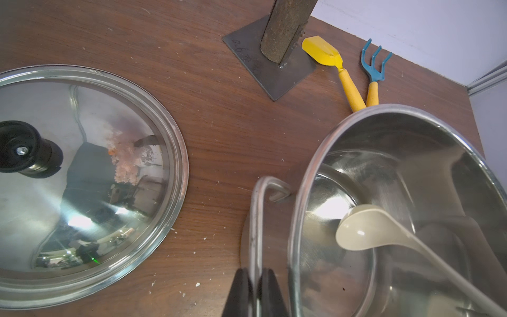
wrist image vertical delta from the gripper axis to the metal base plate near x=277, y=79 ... 0.072 meters up.
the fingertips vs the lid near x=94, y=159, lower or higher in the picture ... Lower.
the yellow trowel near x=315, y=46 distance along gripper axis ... 0.404 meters.
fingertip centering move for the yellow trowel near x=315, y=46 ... 0.140 meters to the right, 0.133 meters up.
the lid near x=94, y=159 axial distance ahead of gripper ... 0.143 meters.
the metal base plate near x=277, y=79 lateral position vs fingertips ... 0.050 meters to the right.
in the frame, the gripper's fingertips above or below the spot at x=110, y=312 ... Above.
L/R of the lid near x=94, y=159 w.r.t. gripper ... Left.
